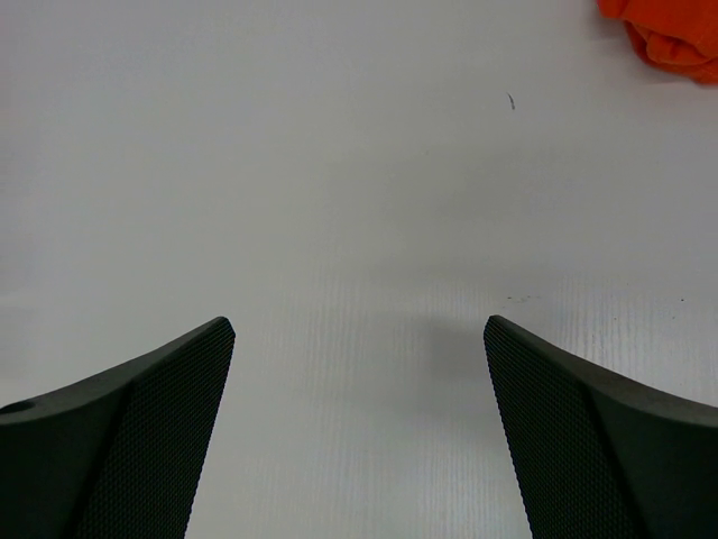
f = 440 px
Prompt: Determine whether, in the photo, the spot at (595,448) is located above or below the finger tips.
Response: below

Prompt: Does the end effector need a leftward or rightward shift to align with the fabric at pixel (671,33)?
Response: right

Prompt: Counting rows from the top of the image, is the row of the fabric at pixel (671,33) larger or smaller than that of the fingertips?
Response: smaller

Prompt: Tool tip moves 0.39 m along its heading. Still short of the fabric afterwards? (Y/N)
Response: N

